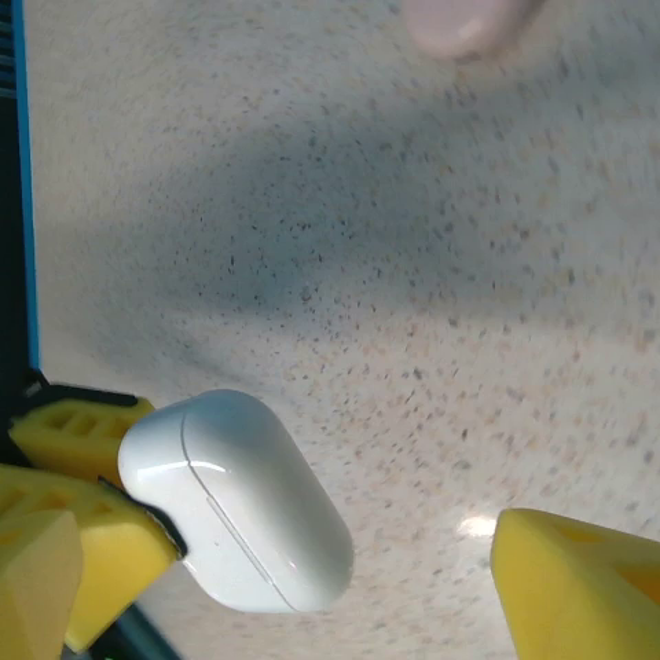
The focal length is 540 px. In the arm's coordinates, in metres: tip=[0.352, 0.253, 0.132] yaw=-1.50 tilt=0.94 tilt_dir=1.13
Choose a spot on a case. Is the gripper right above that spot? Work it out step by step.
Case: pixel (235, 502)
Where the gripper would land: (575, 429)
Gap right in the image ≈ -0.022 m
Gap up in the image ≈ -0.001 m
Image right, in the arm's axes = (cos(yaw), sin(yaw)) = (cos(-1.50), sin(-1.50)) = (0.071, -0.997)
Image up, in the arm's axes = (-sin(yaw), cos(yaw)) = (0.997, 0.071)
Move = gap right × image right + gap up × image up = -0.022 × (0.071, -0.997) + (-0.001) × (0.997, 0.071) = (-0.003, 0.022) m
New position = tip + move = (0.352, 0.253) + (-0.003, 0.022) = (0.349, 0.275) m
Length of the move = √((-0.003)² + 0.022²) = 0.022 m
Lined up (within 0.02 m)? 0.022 ≥ 0.02, so no
